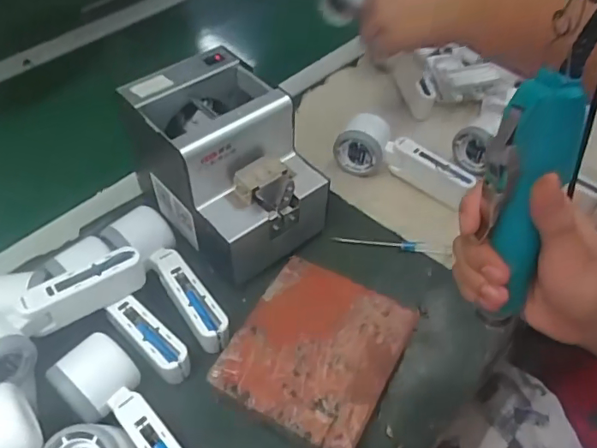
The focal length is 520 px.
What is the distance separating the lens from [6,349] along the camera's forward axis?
1.270 feet

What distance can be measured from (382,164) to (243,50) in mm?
844

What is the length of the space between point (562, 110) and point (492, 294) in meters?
0.123

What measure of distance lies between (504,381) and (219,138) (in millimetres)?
434

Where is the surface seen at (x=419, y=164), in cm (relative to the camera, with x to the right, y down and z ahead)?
(13.8, -6.8, 59.6)

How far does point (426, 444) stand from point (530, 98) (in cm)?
28.4

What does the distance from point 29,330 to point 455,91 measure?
0.577 meters

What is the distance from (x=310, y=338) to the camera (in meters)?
0.449

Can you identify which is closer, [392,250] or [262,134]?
[262,134]

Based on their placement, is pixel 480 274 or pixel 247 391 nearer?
pixel 480 274

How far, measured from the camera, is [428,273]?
54.4 cm

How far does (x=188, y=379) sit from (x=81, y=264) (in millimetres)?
145

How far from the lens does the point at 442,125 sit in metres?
0.688

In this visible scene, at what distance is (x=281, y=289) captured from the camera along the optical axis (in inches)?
18.86

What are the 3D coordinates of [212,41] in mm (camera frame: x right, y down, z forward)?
(-202, -430, 1229)

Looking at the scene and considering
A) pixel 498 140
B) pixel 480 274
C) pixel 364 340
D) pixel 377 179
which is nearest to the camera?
pixel 498 140

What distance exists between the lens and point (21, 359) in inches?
15.85

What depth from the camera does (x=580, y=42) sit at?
289 mm

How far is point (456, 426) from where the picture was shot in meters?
0.591

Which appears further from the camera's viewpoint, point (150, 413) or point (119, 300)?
point (119, 300)

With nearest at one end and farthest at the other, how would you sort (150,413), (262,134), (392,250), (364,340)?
(150,413)
(364,340)
(262,134)
(392,250)

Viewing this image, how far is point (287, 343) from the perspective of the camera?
1.466 feet

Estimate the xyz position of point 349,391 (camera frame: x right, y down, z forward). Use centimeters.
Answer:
(4.0, 13.4, 41.8)
